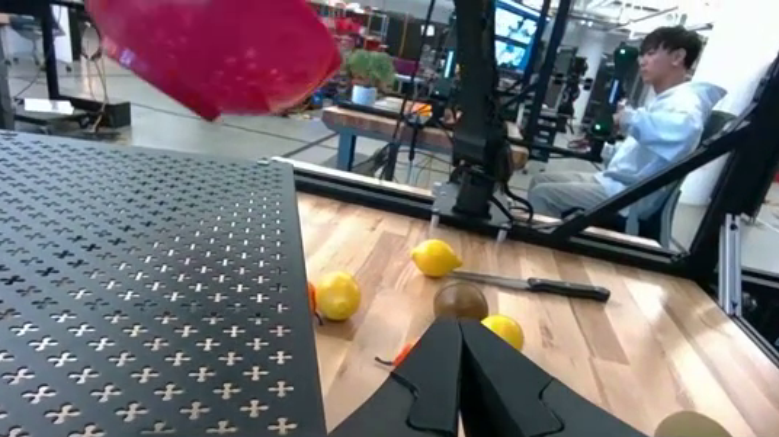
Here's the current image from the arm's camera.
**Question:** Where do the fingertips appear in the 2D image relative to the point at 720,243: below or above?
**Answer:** below

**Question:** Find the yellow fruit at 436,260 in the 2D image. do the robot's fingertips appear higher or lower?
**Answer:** lower

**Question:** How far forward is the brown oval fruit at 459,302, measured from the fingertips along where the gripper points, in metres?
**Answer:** 0.304 m

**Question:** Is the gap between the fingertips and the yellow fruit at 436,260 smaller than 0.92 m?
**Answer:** yes

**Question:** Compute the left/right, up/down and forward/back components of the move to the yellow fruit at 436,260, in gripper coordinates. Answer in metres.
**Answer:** right 0.017 m, then down 0.129 m, then forward 0.428 m

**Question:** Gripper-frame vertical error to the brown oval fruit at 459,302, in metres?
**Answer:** down 0.127 m

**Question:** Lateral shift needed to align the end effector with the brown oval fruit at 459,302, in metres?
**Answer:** right 0.033 m

